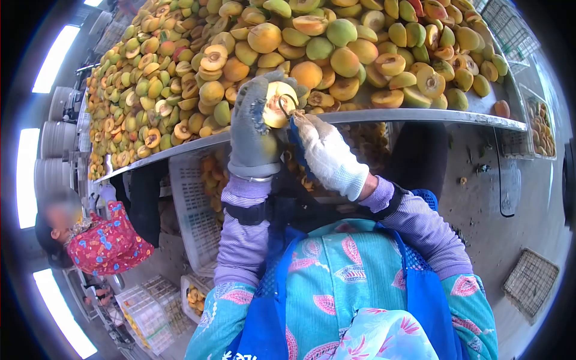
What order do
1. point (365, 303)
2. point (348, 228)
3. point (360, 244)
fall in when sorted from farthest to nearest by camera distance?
point (348, 228), point (360, 244), point (365, 303)

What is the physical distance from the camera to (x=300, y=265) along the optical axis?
226 millimetres

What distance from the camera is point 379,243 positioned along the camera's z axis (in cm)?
22.8

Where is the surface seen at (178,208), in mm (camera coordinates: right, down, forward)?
(-489, 98, 646)

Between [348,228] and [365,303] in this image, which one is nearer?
[365,303]

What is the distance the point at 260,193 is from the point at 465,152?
0.91 m

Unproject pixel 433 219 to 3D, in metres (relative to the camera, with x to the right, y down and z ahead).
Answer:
(0.207, 0.052, 0.219)

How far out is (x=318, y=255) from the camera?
235 millimetres

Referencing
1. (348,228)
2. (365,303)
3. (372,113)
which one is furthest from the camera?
(348,228)

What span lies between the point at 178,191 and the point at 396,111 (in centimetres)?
79.8

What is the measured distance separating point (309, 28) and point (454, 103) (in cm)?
33.1

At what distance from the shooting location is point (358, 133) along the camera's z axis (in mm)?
486

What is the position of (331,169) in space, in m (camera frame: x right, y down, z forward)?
(0.042, -0.019, 0.218)

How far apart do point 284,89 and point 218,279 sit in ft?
1.02

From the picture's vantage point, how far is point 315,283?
0.20 meters

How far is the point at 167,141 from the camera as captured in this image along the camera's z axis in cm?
45.7

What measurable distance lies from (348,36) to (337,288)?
38.9 cm

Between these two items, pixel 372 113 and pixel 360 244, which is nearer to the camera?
pixel 360 244

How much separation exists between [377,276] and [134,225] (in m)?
1.00

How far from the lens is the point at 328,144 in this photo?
0.704 feet

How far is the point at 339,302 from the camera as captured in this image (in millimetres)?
178

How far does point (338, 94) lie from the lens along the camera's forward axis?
313mm
